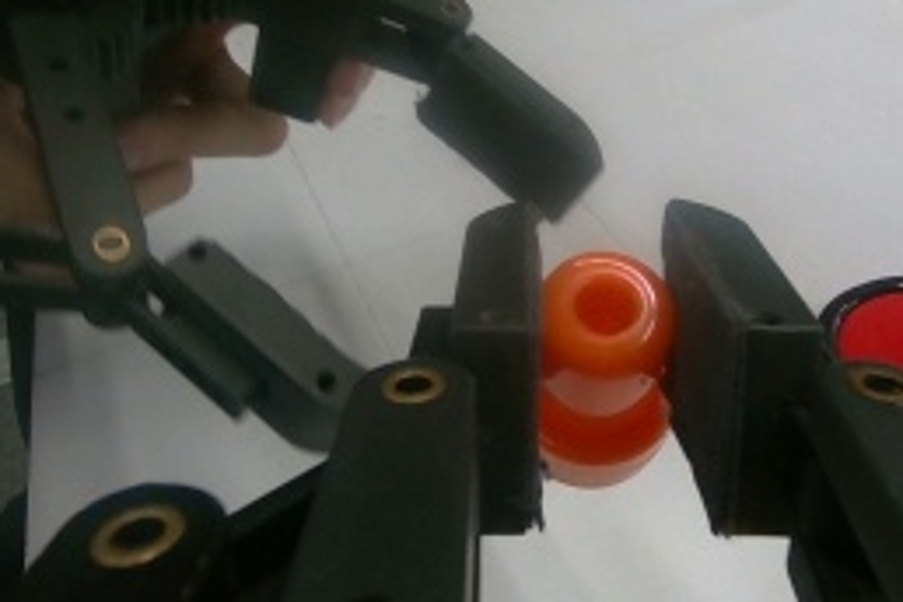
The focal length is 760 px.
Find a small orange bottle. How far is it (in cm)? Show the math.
Pixel: (610, 302)
Edges: (603, 485), (610, 254)
Size in pixels = √((610 - 603)² + (485 - 254)²) = 231 px
Physical size ≈ 3.0 cm
Depth = focal length · physical size / size in pixels = 760 · 3.0 / 231 = 9.9 cm
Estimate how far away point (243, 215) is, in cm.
30.9
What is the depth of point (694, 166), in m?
0.316
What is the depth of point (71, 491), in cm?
21.3
